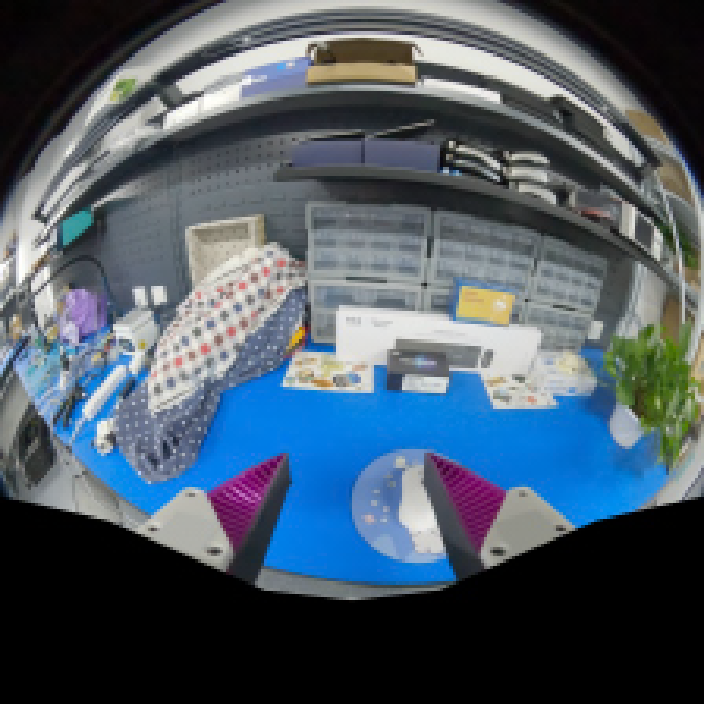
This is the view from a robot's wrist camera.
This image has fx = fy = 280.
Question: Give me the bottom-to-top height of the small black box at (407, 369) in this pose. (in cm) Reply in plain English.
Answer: I'd say 5.3 cm.

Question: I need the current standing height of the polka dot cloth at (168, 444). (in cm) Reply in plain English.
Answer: It's 13.2 cm tall.

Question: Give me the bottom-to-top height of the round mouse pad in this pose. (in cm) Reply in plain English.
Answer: It stands 3.6 cm high.

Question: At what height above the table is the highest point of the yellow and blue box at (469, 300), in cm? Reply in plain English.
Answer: It reaches 22.7 cm.

